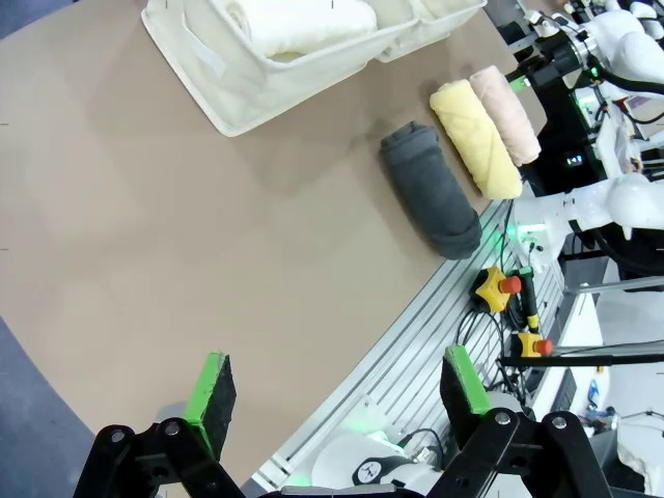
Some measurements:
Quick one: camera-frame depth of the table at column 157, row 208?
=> About 359 mm.
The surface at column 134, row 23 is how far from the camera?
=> About 356 mm.
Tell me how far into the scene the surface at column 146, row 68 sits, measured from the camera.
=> About 364 mm.
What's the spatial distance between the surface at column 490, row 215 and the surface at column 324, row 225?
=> About 602 mm.
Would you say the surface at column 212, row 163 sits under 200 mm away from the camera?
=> No.
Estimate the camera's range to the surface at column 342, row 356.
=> About 452 mm.
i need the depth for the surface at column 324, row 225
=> About 463 mm.
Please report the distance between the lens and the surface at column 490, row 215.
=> About 895 mm.
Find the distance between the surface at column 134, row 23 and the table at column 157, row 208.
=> About 244 mm.
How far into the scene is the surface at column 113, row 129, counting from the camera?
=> About 340 mm.
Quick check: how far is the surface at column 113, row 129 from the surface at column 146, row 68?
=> About 87 mm.
